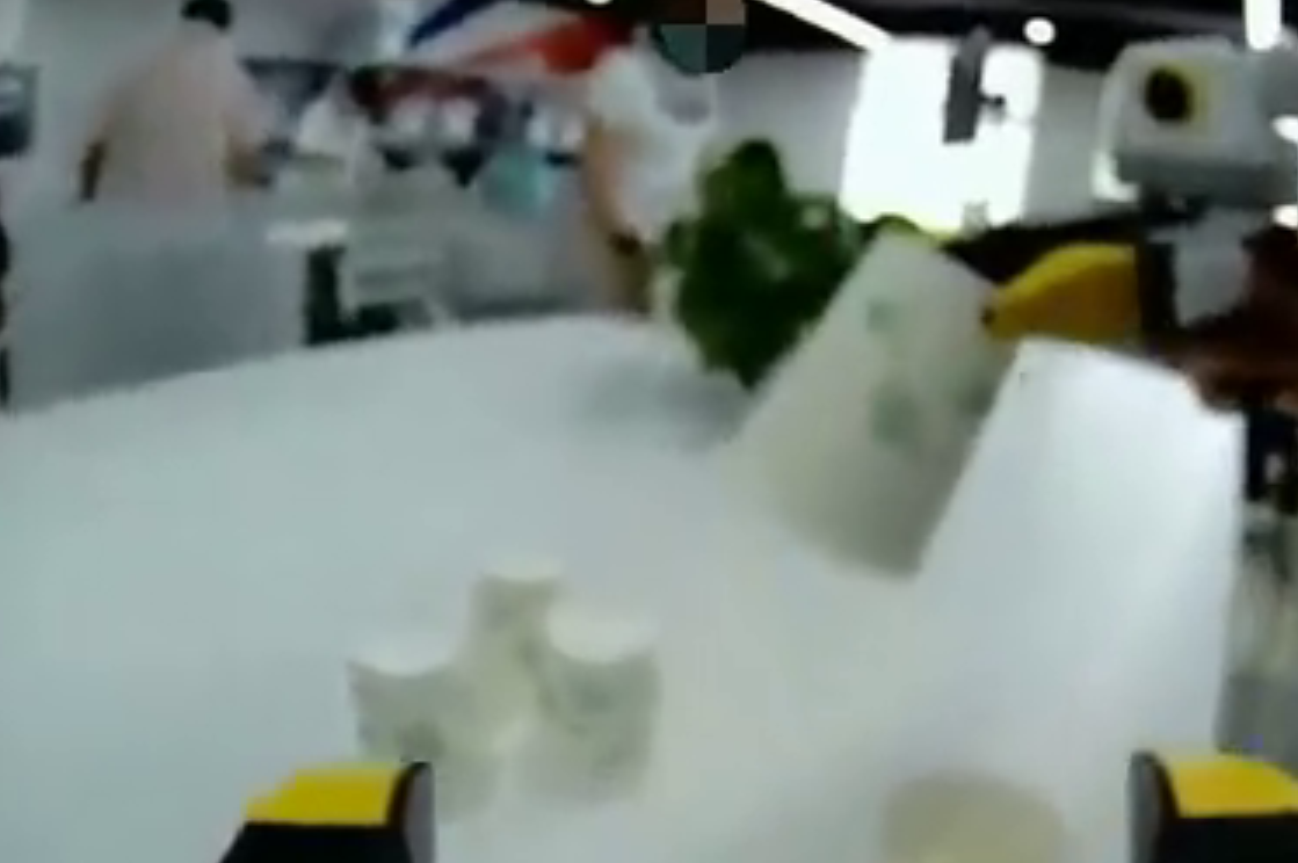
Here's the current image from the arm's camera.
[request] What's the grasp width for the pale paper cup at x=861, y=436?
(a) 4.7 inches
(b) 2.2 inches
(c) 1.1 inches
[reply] b
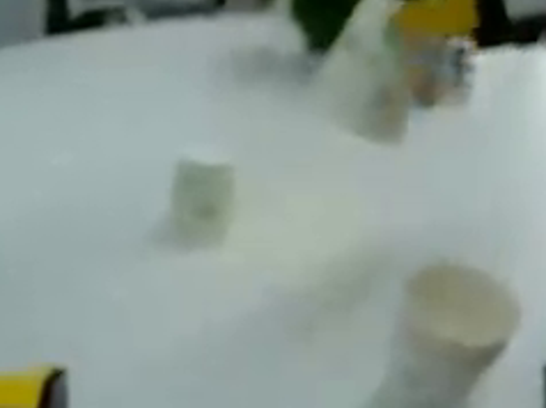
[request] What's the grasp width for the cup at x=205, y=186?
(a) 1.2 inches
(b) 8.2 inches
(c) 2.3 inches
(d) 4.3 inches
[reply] c
